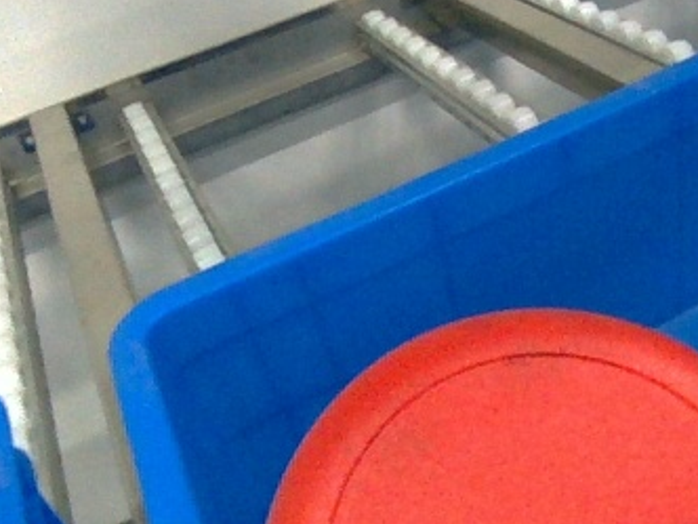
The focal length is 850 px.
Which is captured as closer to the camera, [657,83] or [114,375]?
[114,375]

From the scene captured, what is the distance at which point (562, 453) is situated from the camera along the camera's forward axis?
0.067 m

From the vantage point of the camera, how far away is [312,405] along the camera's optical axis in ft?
1.290

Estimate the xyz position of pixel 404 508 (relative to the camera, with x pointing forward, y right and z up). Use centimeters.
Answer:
(6.8, 0.5, -2.0)

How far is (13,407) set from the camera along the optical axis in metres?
0.594

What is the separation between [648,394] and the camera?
0.067 m

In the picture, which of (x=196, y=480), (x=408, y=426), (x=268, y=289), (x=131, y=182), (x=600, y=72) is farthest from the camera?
(x=131, y=182)

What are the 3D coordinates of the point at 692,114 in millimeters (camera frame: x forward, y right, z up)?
(401, 168, 72)

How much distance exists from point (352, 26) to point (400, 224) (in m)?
0.688

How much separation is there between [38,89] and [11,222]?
0.170m

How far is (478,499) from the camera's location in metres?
0.068

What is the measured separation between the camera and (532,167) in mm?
377

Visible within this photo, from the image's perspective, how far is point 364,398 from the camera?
7.1 centimetres

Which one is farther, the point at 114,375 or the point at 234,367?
the point at 234,367

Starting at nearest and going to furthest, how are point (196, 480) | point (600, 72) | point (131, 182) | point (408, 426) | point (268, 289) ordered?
point (408, 426) < point (196, 480) < point (268, 289) < point (600, 72) < point (131, 182)

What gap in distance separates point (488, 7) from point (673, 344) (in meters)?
0.866

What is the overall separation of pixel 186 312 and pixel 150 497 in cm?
9.3

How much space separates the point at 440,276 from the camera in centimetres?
38.6

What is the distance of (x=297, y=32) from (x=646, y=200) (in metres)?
0.647

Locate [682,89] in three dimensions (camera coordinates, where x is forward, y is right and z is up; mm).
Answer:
(391, 159, 83)

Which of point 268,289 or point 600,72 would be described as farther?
point 600,72

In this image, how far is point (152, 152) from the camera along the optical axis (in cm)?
85.2
